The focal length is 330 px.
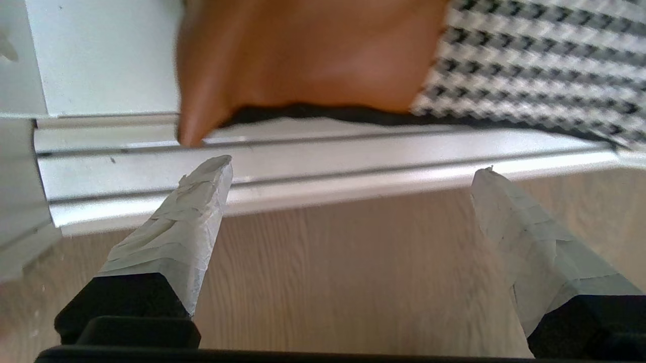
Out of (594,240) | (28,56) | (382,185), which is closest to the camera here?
(28,56)

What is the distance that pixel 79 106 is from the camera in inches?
11.29

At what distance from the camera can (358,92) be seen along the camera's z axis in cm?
28.6

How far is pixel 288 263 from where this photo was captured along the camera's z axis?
0.463 m

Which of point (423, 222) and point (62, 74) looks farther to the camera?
point (423, 222)

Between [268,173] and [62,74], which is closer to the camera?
[62,74]

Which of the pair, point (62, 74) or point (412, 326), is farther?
point (412, 326)

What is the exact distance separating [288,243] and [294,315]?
0.364ft

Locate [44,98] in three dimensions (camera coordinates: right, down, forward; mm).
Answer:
(-211, -66, 247)

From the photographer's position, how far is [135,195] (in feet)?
1.059

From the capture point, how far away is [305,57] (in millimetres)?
249

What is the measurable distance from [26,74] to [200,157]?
0.143 meters

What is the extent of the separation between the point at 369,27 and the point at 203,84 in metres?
0.129

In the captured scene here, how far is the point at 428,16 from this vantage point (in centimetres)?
25.6

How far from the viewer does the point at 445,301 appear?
0.573 metres

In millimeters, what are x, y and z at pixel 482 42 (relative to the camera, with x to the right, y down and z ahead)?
(134, -121, 277)

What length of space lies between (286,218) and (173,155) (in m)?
0.176

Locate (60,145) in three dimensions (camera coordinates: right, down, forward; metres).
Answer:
(-0.233, -0.035, 0.290)

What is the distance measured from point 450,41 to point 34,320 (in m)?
0.517

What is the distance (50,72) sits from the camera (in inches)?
10.33

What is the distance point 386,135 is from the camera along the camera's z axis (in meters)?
0.406

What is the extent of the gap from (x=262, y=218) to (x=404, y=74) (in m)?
0.259

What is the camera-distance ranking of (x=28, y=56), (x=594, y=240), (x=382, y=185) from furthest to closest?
(x=594, y=240) > (x=382, y=185) > (x=28, y=56)
